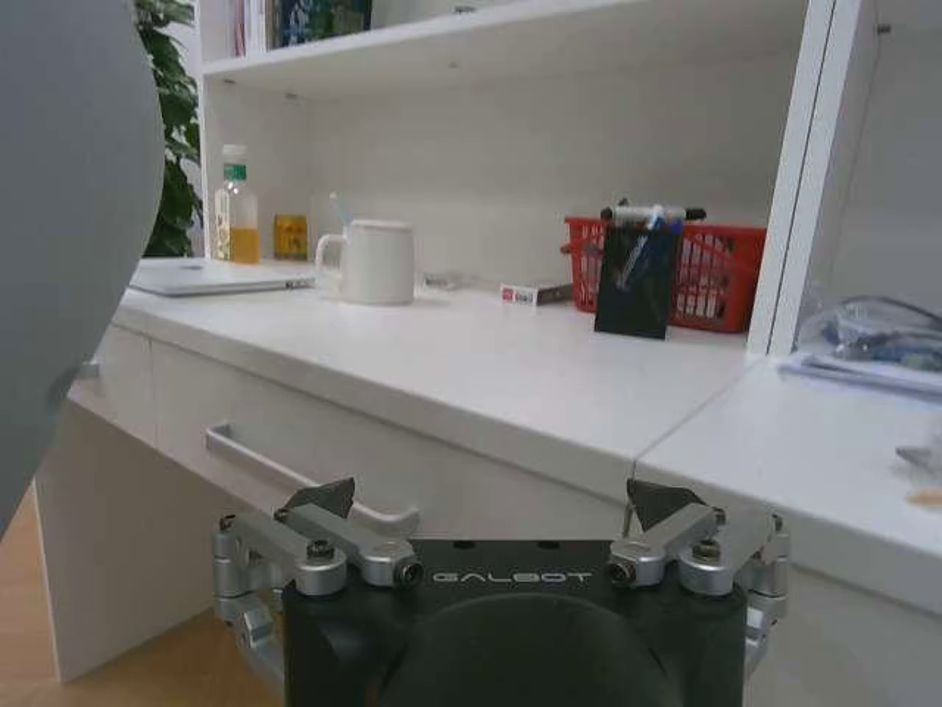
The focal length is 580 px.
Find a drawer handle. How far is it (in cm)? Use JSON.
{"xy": [387, 523], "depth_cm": 36.4}
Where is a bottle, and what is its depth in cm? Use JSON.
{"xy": [237, 243], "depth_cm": 101.5}
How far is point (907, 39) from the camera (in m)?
0.612
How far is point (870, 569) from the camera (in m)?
0.222
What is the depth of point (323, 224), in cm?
123.6
